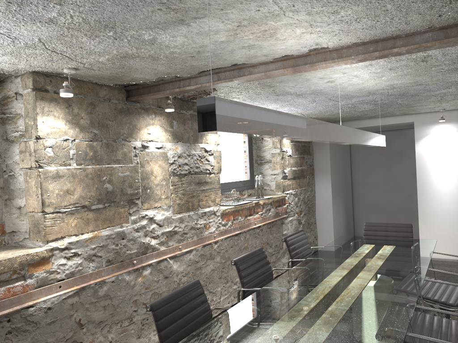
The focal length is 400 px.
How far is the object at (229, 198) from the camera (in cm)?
454.3
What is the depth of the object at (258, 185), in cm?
505.3
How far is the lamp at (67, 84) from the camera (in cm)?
239.3
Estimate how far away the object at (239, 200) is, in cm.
473.2
